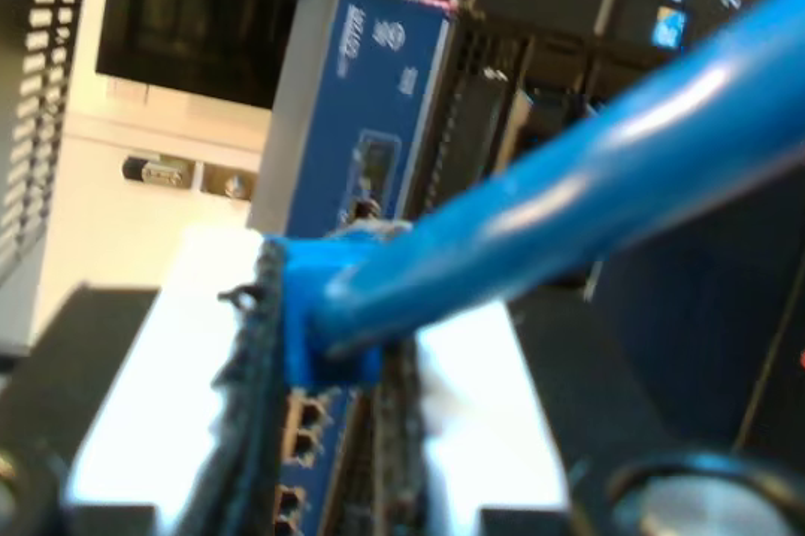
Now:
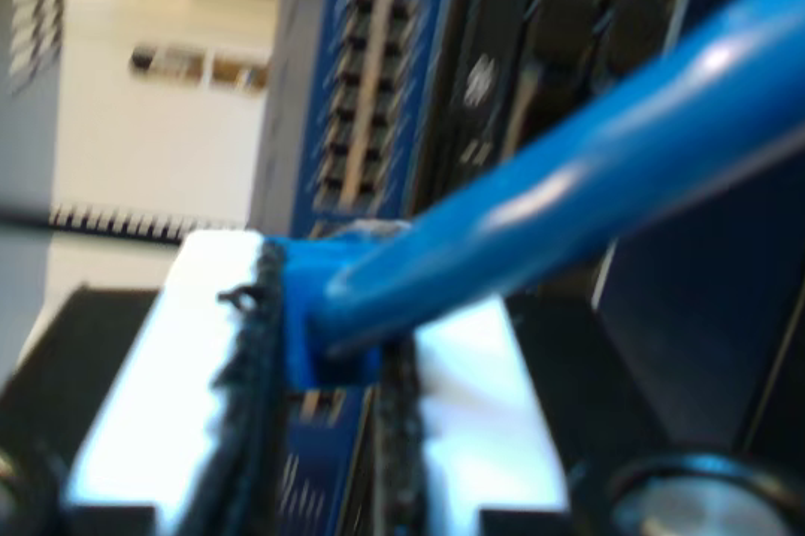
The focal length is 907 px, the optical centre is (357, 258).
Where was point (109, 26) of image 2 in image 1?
[106, 130]
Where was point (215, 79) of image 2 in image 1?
[206, 185]
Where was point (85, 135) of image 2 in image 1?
[75, 233]
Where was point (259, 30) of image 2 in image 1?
[250, 142]
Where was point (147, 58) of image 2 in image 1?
[141, 161]
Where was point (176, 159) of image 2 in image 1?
[163, 260]
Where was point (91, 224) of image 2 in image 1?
hidden
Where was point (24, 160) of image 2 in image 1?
[2, 337]
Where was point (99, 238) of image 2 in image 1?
hidden
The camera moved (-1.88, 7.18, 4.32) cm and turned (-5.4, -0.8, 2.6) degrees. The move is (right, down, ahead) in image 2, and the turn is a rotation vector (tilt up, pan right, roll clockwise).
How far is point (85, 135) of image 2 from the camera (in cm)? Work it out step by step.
Same point in image 1: (75, 233)
Lens distortion: small
Without the rotation = (75, 233) rotated by (5.4, 0.8, -2.6) degrees = (84, 160)
Disparity in y = 160 − 135 = 25 px
Pixels from centre = 160 − 258 = -98 px
Depth = (focal length × move down − pixels from centre × move ahead) ÷ disparity = (907 × 7.18 − (-98) × 4.32) ÷ 25 = (6512.26 − (-423.36)) ÷ 25 = 6935.62 ÷ 25 = 277.4 cm
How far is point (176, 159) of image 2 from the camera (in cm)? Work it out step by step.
Same point in image 1: (163, 260)
Lens distortion: small
Without the rotation = (163, 260) rotated by (5.4, 0.8, -2.6) degrees = (174, 183)
Disparity in y = 183 − 159 = 24 px
Pixels from centre = 183 − 258 = -75 px
Depth = (focal length × move down − pixels from centre × move ahead) ÷ disparity = (907 × 7.18 − (-75) × 4.32) ÷ 24 = (6512.26 − (-324)) ÷ 24 = 6836.26 ÷ 24 = 284.8 cm
